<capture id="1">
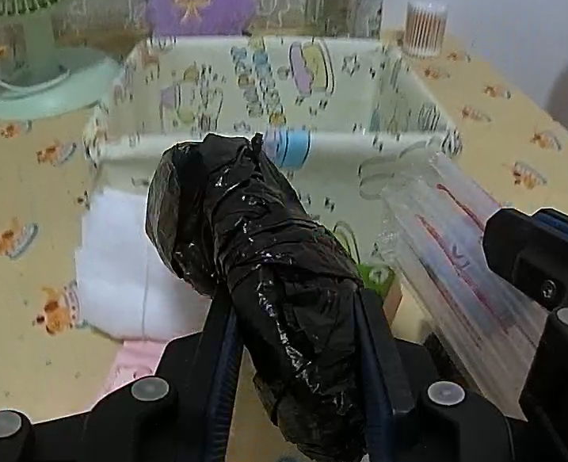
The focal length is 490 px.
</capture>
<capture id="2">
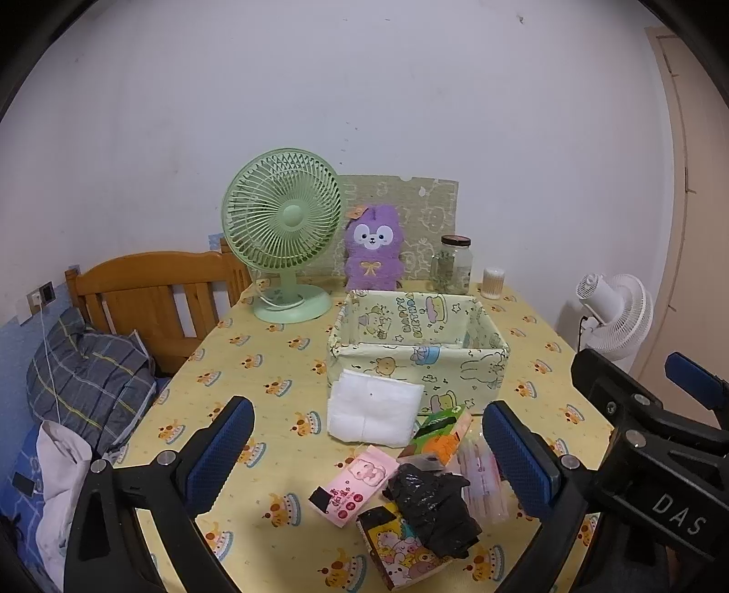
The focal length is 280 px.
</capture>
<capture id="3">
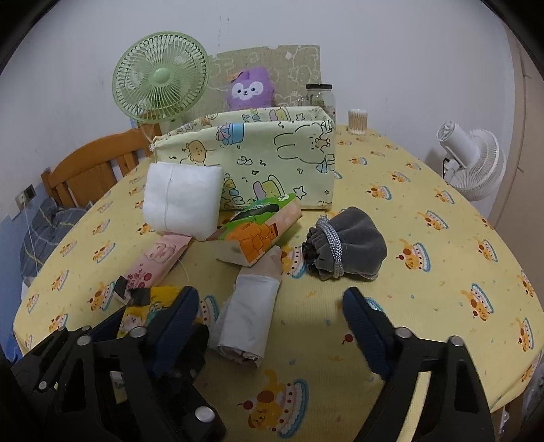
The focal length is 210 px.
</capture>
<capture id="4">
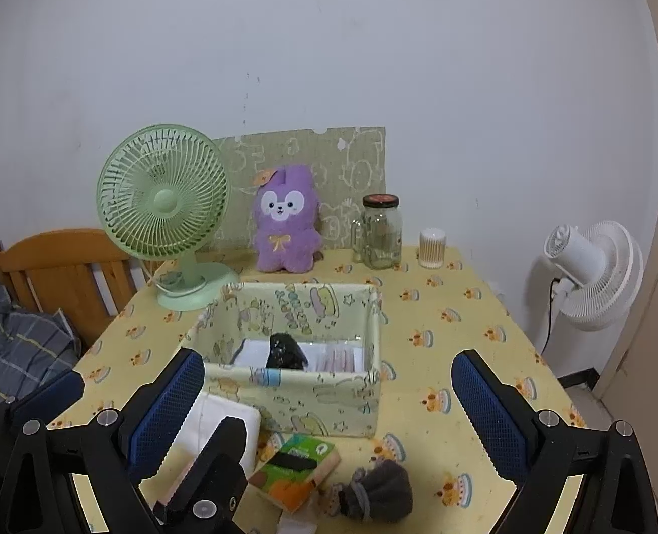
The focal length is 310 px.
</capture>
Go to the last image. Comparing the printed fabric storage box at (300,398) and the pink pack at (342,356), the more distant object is the pink pack.
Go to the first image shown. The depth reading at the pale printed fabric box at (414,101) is 29.4 cm.
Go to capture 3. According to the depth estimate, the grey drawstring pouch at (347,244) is 13.4 cm from the camera.
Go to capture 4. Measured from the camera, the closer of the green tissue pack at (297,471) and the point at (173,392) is the point at (173,392).
